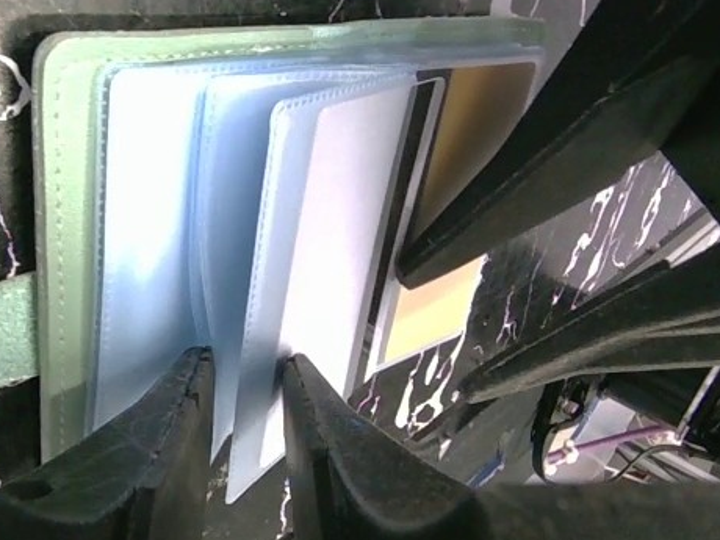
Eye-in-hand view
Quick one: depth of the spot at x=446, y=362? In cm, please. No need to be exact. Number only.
29
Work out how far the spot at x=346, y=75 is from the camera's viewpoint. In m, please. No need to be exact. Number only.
0.14
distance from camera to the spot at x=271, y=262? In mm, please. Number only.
133
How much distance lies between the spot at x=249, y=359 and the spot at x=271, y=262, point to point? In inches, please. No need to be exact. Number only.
1
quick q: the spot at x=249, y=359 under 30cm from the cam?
yep
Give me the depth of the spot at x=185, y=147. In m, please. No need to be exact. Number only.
0.12
